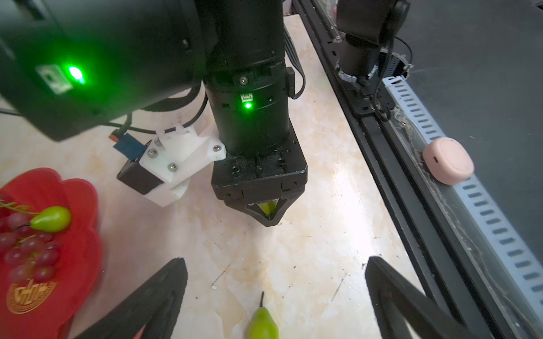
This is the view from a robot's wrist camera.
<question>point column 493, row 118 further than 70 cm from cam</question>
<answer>No.</answer>
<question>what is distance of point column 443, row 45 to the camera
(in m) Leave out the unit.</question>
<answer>0.386</answer>
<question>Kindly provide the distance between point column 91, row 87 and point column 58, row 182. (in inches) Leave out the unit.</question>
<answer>11.8</answer>
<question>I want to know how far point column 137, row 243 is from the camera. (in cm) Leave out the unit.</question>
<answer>25.5</answer>
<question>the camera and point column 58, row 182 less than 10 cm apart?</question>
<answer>No.</answer>
